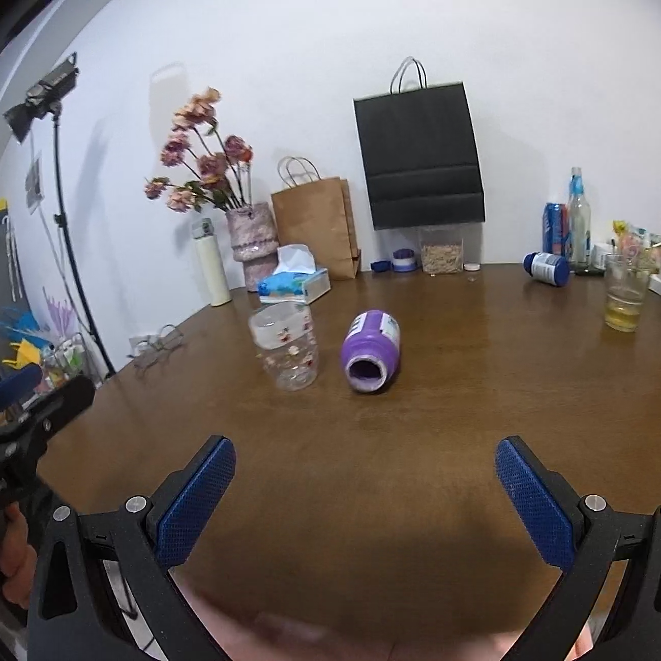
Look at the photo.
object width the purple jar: 6.1 cm
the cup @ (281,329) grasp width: 6.8 cm
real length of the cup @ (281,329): 10.7 cm
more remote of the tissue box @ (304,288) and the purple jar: The tissue box
